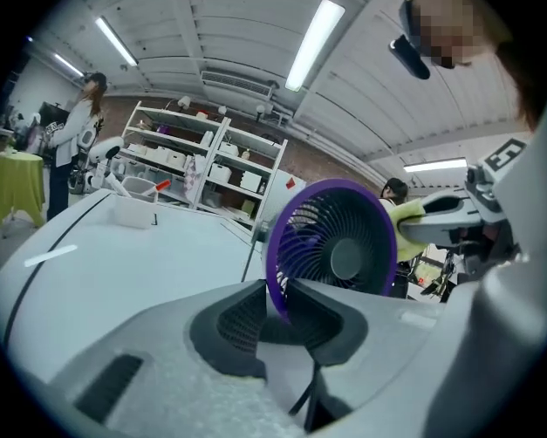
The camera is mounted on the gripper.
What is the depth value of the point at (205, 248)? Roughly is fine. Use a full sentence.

The camera depth at the point at (205, 248) is 0.3 m.

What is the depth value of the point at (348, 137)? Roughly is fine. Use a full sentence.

The camera depth at the point at (348, 137) is 2.3 m.

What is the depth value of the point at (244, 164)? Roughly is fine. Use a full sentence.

The camera depth at the point at (244, 164) is 1.9 m.

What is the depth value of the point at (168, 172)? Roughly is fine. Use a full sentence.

The camera depth at the point at (168, 172) is 1.7 m.

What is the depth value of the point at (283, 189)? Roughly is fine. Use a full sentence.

The camera depth at the point at (283, 189) is 2.0 m.

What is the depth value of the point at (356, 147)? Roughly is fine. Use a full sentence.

The camera depth at the point at (356, 147) is 2.5 m.

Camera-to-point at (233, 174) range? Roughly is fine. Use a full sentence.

The distance from the camera to the point at (233, 174) is 2.4 m.

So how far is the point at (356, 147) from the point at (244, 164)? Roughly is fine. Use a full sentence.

As the crow flies, the point at (356, 147) to the point at (244, 164) is 2.6 m.

